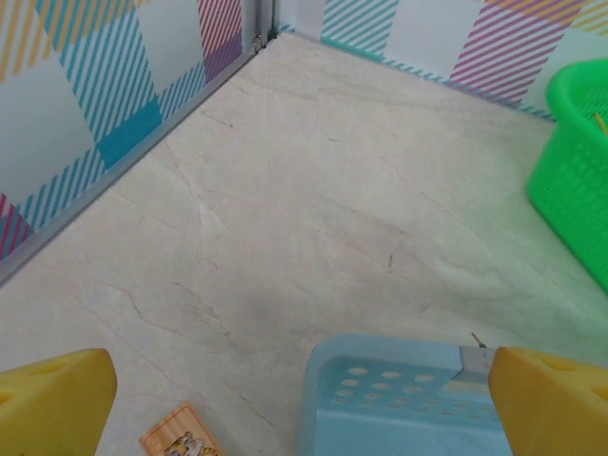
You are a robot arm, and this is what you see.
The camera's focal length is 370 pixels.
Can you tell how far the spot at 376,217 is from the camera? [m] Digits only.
0.304
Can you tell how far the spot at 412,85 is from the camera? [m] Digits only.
0.426
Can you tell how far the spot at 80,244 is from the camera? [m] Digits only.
0.263
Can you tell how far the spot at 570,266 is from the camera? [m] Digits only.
0.293
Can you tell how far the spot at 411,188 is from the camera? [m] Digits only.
0.327
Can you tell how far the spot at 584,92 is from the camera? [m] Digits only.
0.288
